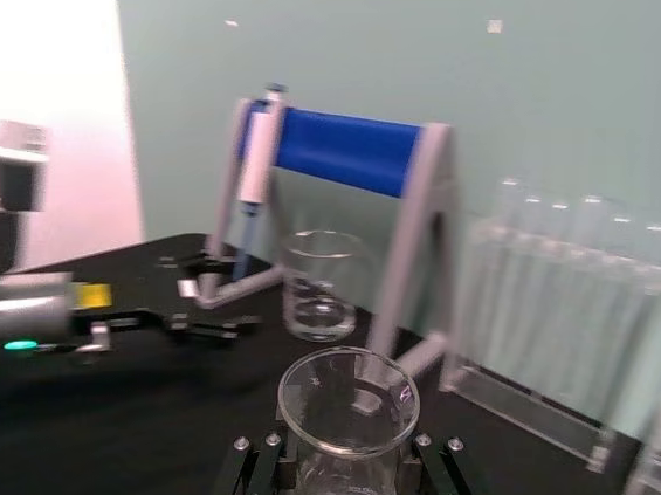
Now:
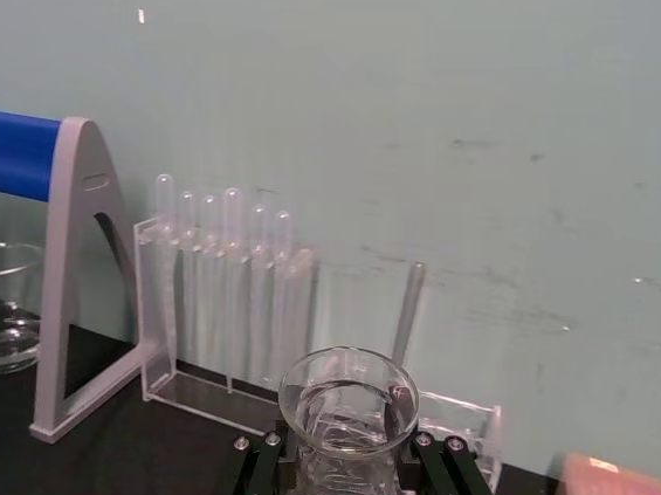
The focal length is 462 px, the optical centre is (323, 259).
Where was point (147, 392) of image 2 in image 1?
[446, 383]
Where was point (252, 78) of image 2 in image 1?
[618, 82]
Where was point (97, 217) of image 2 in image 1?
[433, 214]
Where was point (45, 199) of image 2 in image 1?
[396, 195]
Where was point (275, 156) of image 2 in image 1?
[631, 164]
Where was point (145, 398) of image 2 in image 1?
[442, 388]
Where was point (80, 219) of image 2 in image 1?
[427, 215]
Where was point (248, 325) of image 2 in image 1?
[558, 336]
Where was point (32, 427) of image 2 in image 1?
hidden
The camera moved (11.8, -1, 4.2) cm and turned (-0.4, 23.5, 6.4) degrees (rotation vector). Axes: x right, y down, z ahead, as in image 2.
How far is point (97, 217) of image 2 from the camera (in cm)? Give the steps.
Same point in image 1: (433, 214)
Lens distortion: small
Without the rotation = (433, 214) rotated by (0.4, -23.5, -6.4) degrees = (235, 210)
Disparity in x = 235 - 97 = 138 px
Pixels from centre = 235 - 323 = -88 px
Depth = (focal length * move right - pixels from centre * move ahead) / disparity = (462 * 11.8 - (-88) * 4.2) / 138 = (5451.6 - (-369.6)) / 138 = 5821.2 / 138 = 42.2 cm
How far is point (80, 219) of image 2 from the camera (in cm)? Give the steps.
Same point in image 1: (427, 215)
Lens distortion: small
Without the rotation = (427, 215) rotated by (0.4, -23.5, -6.4) degrees = (229, 211)
Disparity in x = 229 - 80 = 149 px
Pixels from centre = 229 - 323 = -94 px
Depth = (focal length * move right - pixels from centre * move ahead) / disparity = (462 * 11.8 - (-94) * 4.2) / 149 = (5451.6 - (-394.8)) / 149 = 5846.4 / 149 = 39.2 cm
